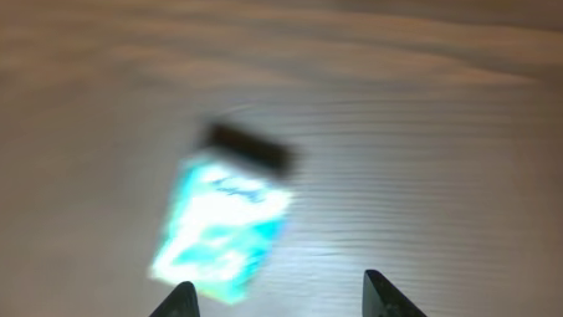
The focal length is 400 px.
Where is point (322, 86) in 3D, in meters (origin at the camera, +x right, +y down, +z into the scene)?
(0.020, -0.036, 0.202)

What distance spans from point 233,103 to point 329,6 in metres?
0.067

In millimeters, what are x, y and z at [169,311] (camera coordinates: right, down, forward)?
(-21, 29, 75)

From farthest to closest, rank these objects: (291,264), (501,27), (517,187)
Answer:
(291,264) > (517,187) > (501,27)

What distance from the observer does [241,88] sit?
0.206 m

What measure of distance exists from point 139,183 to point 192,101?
6.0 centimetres

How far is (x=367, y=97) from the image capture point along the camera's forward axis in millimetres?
202

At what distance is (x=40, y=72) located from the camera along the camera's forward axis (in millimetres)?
214

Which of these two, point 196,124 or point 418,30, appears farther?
point 196,124

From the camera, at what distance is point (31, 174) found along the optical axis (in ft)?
0.776

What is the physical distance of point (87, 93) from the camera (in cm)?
21.5

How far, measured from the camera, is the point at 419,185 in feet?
0.704

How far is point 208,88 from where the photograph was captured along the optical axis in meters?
0.208

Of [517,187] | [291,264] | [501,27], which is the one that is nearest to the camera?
[501,27]

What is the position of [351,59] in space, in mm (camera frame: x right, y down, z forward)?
(33, -48, 196)

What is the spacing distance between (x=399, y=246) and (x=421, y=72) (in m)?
0.096

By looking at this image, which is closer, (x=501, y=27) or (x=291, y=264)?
(x=501, y=27)

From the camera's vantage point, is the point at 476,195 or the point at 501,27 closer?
the point at 501,27

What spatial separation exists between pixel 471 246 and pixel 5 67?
27.4cm

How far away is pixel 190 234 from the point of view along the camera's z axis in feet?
0.737

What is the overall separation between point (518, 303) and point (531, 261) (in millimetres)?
28

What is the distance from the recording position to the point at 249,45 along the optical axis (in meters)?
0.199

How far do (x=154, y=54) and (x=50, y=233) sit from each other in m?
0.138
